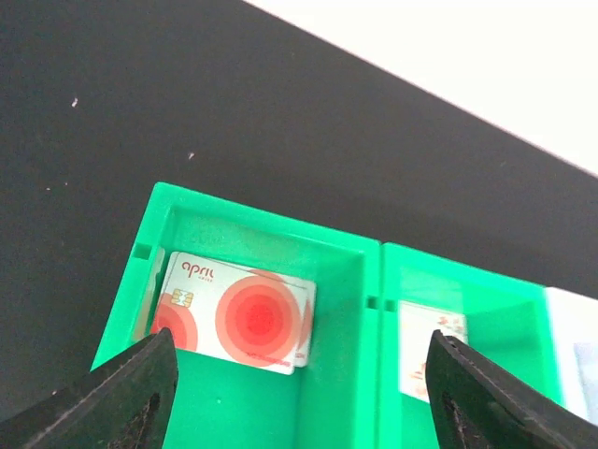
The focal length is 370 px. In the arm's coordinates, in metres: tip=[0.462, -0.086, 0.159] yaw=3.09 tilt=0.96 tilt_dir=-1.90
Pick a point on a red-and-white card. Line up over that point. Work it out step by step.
Red-and-white card: at (234, 313)
Where the gripper would land: (215, 382)
Error right in the image ≈ 0.005 m
Error up in the image ≈ 0.038 m
Image right, in the arm's axes = (cos(yaw), sin(yaw)) = (cos(3.09), sin(3.09)) = (-0.999, 0.052)
Image up, in the arm's axes = (-sin(yaw), cos(yaw)) = (-0.052, -0.999)
Move = error right * image right + error up * image up = 0.005 * (-0.999, 0.052) + 0.038 * (-0.052, -0.999) = (-0.007, -0.038) m
Target = tip + move = (0.462, -0.086) + (-0.007, -0.038) = (0.455, -0.124) m
Distance to move = sqrt((-0.007)^2 + (-0.038)^2) = 0.039 m
Lined up to begin with (within 0.02 m)? 0.039 >= 0.02, so no
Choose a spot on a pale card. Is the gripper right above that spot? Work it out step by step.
Pale card: at (412, 344)
Where the gripper would land: (215, 382)
Error right in the image ≈ 0.128 m
Error up in the image ≈ 0.028 m
Image right, in the arm's axes = (cos(yaw), sin(yaw)) = (cos(3.09), sin(3.09)) = (-0.999, 0.052)
Image up, in the arm's axes = (-sin(yaw), cos(yaw)) = (-0.052, -0.999)
Move = error right * image right + error up * image up = 0.128 * (-0.999, 0.052) + 0.028 * (-0.052, -0.999) = (-0.129, -0.021) m
Target = tip + move = (0.462, -0.086) + (-0.129, -0.021) = (0.333, -0.107) m
Distance to move = sqrt((-0.129)^2 + (-0.021)^2) = 0.131 m
Lined up (within 0.02 m)? 0.131 >= 0.02, so no
